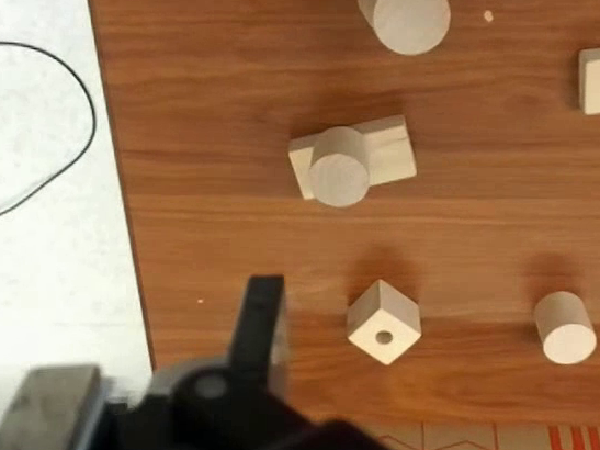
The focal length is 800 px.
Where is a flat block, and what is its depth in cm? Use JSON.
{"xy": [389, 148], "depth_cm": 40.3}
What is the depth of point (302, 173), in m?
0.42
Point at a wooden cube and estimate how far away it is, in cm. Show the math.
Pixel: (384, 324)
Edge pixels: (355, 301), (411, 345)
Apparent span = √((411 - 355)² + (345 - 301)²) = 71 px
Real span ≈ 4.0 cm
Distance from the camera = focal length · real span / apparent span = 800 · 4.0 / 71 = 45.1 cm
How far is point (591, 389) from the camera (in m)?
0.50
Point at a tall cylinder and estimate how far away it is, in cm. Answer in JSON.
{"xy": [410, 13], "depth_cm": 32.6}
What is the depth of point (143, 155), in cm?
42.3
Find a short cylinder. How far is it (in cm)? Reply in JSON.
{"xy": [567, 328], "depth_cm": 44.0}
